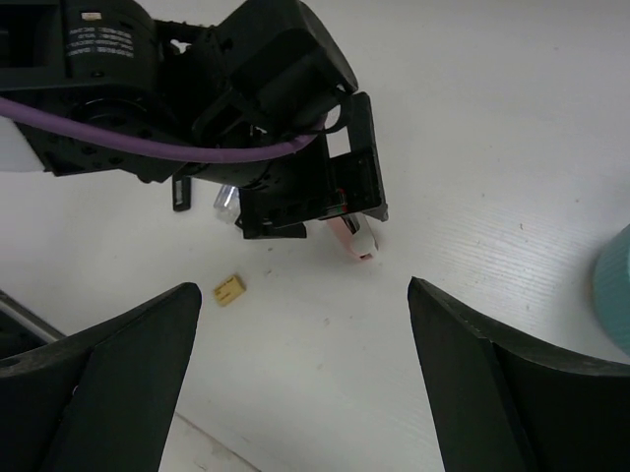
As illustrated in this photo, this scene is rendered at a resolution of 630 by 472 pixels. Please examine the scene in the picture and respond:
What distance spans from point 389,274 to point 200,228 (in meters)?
0.243

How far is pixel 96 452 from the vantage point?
0.265 ft

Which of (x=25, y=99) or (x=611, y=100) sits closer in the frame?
(x=25, y=99)

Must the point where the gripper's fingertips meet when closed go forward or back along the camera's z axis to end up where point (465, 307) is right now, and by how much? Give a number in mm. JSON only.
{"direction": "back", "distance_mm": 38}

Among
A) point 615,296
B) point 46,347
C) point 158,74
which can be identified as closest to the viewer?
point 46,347

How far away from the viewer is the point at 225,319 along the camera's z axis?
1.454ft

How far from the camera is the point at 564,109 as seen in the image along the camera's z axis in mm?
416

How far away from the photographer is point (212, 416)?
1.352 feet

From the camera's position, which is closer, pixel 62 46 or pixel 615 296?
pixel 62 46

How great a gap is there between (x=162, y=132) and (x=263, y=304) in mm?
280

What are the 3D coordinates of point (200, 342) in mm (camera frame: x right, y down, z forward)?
(-133, 119, 442)

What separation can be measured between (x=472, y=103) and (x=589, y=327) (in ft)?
0.869

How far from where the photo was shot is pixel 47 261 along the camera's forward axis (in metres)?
0.541

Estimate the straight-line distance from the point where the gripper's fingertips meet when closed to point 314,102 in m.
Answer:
0.118

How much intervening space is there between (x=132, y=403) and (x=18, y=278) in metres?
0.588

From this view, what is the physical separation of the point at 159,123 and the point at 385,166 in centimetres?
30.7

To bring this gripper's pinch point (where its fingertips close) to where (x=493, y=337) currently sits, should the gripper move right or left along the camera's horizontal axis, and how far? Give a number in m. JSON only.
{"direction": "right", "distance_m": 0.045}

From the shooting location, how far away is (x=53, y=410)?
0.221ft

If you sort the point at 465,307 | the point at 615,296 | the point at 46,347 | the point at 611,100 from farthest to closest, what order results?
the point at 611,100
the point at 615,296
the point at 465,307
the point at 46,347

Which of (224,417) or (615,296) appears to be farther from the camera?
(224,417)

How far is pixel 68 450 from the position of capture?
0.072 m

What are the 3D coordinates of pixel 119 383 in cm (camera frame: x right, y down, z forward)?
(-4.6, 3.3, 8.9)

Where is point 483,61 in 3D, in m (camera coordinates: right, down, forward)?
(0.199, -0.212, 0.460)

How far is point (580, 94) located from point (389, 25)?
0.249 metres

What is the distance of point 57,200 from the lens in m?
0.574

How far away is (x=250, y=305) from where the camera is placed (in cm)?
44.1

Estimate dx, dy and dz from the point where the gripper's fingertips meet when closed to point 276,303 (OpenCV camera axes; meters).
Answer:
(-0.040, 0.053, 0.284)
